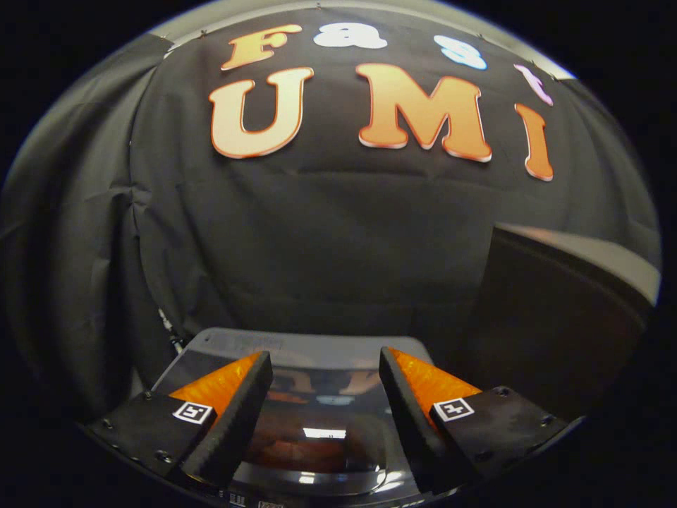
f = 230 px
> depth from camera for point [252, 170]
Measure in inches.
About 20.3 inches
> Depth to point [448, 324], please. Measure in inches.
About 25.6 inches
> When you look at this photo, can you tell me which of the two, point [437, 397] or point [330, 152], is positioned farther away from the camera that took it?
Point [330, 152]
